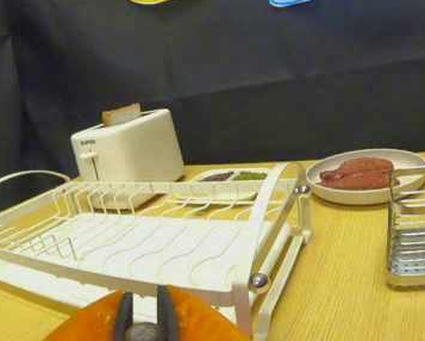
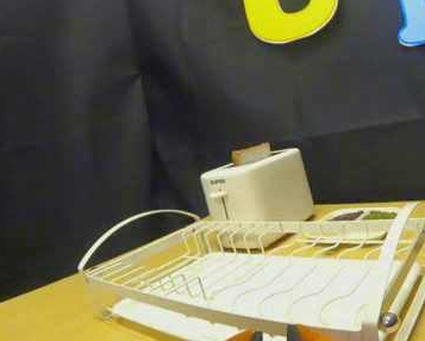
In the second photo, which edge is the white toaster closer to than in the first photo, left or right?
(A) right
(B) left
A
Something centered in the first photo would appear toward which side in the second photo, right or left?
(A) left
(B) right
B
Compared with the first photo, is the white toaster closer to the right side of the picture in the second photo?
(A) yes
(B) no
A
